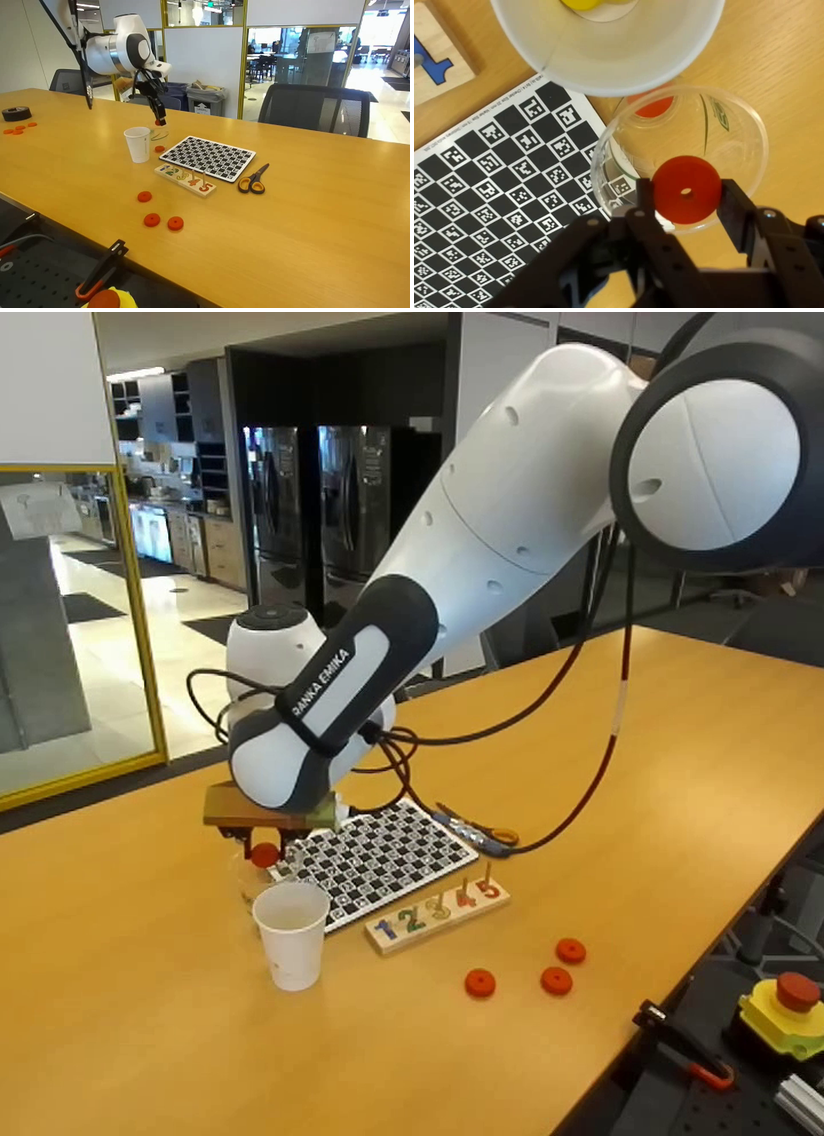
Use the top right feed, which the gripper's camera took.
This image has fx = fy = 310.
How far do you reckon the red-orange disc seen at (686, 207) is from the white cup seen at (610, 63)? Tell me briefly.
Straight line: 8.2 cm.
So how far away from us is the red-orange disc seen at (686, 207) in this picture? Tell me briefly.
Roughly 16.2 cm.
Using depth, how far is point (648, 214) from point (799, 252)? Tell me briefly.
Approximately 5.4 cm.
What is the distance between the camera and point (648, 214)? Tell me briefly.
Somewhere near 12.6 cm.
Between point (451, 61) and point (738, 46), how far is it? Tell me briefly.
Roughly 20.9 cm.
